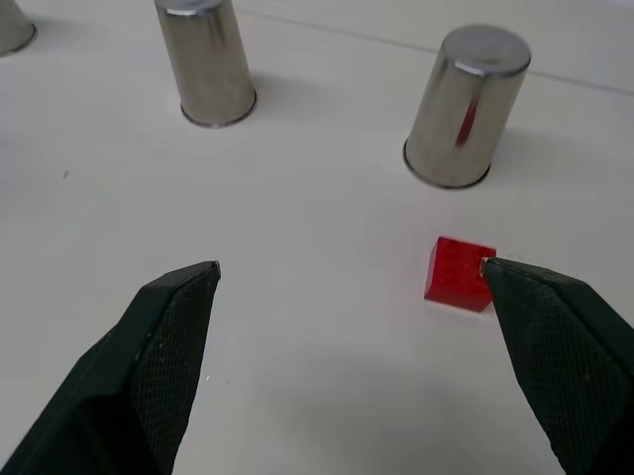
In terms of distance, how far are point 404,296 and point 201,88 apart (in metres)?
0.198

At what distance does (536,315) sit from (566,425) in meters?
0.020

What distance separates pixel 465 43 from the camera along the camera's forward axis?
0.706 ft

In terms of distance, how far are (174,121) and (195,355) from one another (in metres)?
0.258

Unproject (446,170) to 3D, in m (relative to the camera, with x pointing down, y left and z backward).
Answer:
(-0.044, -0.089, -0.257)

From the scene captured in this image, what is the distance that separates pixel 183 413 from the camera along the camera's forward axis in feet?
0.247

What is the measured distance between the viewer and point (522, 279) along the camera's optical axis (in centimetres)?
8.5

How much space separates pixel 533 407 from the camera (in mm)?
79

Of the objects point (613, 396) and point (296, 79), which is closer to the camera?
point (613, 396)

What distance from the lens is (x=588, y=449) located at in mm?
64

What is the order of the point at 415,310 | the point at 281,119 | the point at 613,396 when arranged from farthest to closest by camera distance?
the point at 281,119 → the point at 415,310 → the point at 613,396

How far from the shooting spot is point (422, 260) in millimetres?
234

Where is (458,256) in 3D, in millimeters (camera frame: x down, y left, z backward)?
(11, -82, -218)

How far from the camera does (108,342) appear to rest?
6.3 centimetres

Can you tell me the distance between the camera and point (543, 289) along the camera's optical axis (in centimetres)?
7.8

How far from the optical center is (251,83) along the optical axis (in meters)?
0.299

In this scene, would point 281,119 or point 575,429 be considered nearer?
point 575,429

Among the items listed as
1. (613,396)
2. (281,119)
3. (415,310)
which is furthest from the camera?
(281,119)

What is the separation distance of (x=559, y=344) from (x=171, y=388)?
0.071 m

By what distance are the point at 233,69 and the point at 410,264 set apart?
17.8 centimetres

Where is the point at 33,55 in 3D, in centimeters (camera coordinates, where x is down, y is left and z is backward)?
(-15.9, 24.4, -33.9)

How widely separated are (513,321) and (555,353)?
1.6 centimetres

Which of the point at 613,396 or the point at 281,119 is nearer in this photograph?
the point at 613,396
